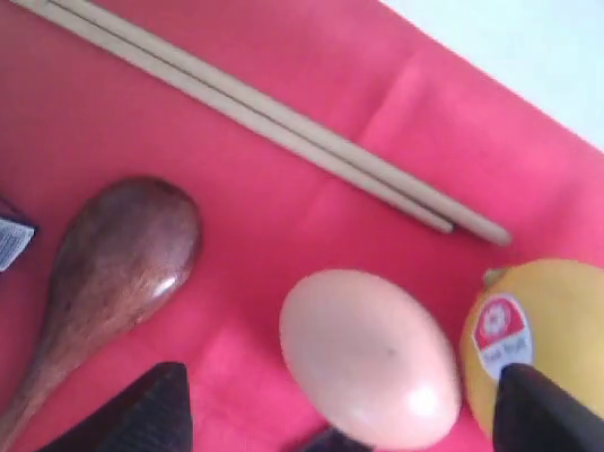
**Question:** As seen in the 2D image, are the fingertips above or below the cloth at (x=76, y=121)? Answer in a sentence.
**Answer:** The fingertips appear below the cloth at (x=76, y=121) in the 2D image.

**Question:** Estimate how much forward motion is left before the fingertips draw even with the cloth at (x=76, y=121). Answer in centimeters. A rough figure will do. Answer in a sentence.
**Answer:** Looking down the gripper's axis, the fingertips are behind the cloth at (x=76, y=121) by 9 centimeters.

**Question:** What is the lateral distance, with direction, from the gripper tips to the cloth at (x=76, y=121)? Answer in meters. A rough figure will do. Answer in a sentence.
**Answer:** Measured left/right from the fingertips, the cloth at (x=76, y=121) sits 0.09 meters to the left.

